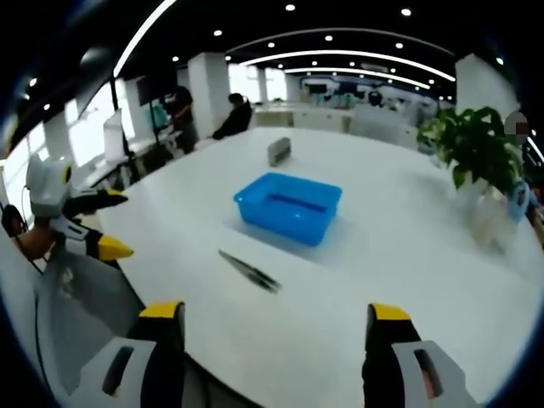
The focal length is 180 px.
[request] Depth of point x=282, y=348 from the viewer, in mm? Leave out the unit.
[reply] 164
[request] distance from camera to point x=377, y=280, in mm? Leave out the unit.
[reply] 221
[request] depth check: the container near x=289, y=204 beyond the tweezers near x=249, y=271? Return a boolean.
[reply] True
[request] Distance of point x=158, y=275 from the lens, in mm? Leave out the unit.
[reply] 249
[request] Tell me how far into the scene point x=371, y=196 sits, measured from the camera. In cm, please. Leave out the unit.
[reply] 39.1
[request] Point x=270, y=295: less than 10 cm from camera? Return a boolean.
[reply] False
